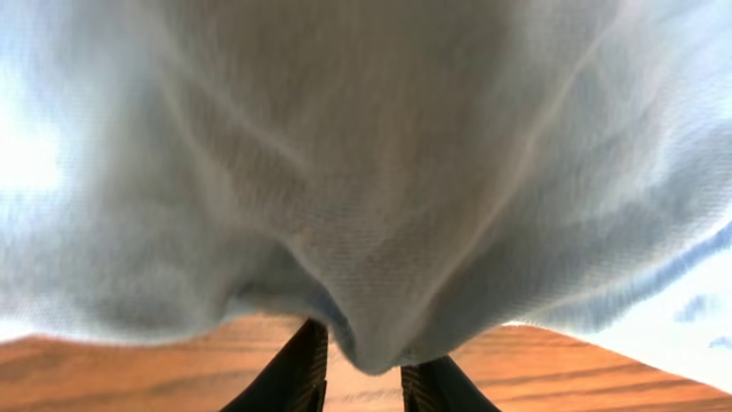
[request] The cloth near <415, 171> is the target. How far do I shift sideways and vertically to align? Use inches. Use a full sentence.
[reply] To point right at the cloth near <415, 171>, I need to shift 0.4 inches to the right and 1.9 inches up.
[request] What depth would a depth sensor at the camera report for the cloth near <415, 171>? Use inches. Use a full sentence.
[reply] The cloth near <415, 171> sits 2.6 inches from the camera.
